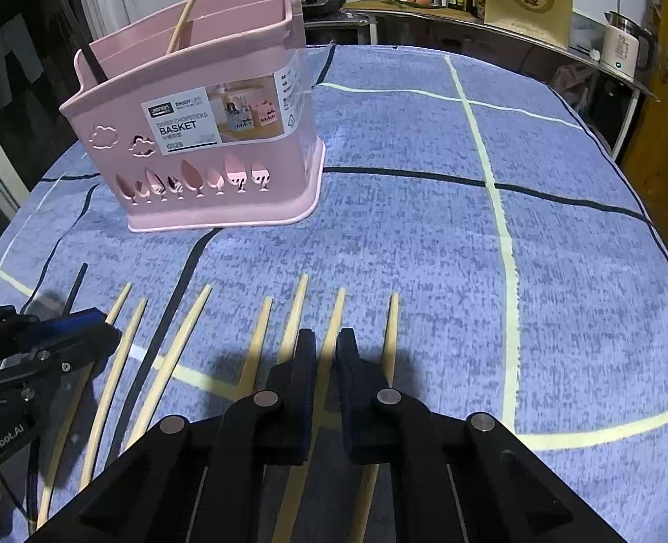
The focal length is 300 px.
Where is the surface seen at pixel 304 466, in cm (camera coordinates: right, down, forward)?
(-1.1, 7.5, 9.9)

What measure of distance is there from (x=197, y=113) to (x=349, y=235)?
10.1cm

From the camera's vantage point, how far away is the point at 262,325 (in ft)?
0.444

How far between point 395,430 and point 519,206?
161mm

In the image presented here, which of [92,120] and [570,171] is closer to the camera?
[92,120]

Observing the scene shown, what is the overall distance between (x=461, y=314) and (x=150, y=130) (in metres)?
0.179

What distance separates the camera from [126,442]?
0.336 ft

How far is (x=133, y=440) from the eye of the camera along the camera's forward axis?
10.3cm

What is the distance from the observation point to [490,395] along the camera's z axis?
0.349 feet

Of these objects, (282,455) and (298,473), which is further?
(298,473)

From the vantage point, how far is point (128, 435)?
0.344ft

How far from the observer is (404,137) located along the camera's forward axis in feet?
0.714

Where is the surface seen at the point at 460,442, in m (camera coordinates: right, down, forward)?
(0.033, 0.044, 0.065)

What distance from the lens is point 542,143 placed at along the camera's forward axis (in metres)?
0.209

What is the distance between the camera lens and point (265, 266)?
0.155 meters

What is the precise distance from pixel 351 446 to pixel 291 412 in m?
0.019

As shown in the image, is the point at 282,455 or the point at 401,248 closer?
the point at 282,455

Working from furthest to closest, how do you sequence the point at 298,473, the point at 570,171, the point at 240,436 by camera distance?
the point at 570,171
the point at 298,473
the point at 240,436

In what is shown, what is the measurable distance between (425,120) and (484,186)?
3.80 inches

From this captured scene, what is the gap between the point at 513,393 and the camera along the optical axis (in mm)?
105

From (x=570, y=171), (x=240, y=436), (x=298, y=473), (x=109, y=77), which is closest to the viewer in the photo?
(x=240, y=436)

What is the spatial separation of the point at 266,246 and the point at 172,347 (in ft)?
0.241

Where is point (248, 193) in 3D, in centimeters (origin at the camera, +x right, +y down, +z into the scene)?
(-4.8, -4.4, 16.3)
